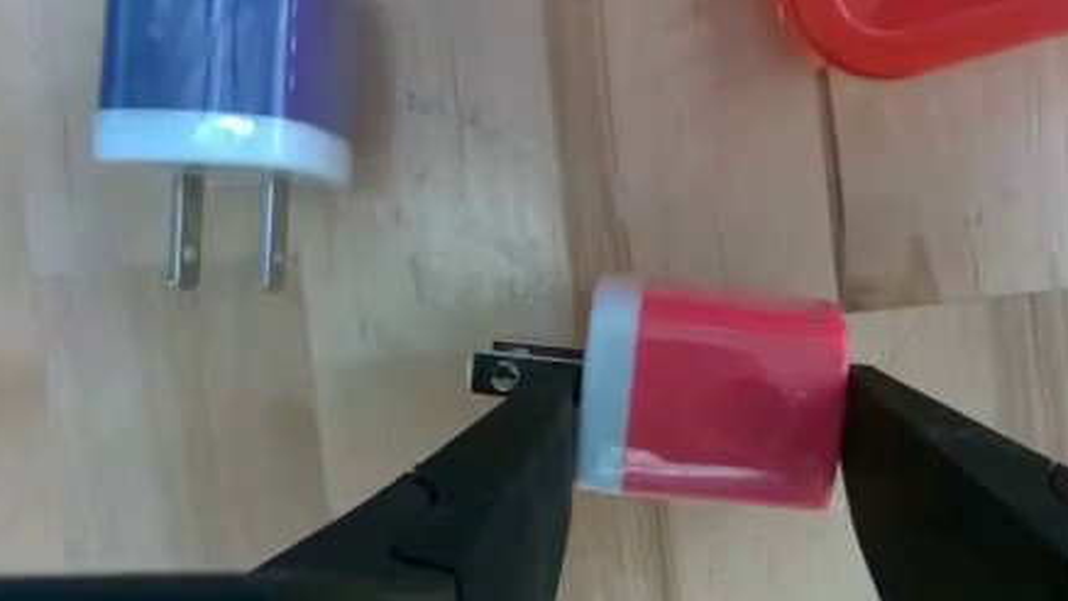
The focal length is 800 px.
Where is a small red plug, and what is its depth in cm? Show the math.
Position in the image: (709, 392)
Endpoints: (703, 500), (723, 291)
Apparent size = √((723 − 703)² + (500 − 291)²) = 210 px
Real size ≈ 2.8 cm
Depth = focal length × real size ÷ apparent size = 800 × 2.8 ÷ 210 = 10.7 cm
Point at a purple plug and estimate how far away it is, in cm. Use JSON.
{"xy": [223, 40], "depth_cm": 10.2}
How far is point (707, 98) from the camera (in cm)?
13.2
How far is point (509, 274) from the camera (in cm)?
13.2
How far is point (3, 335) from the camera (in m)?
0.130
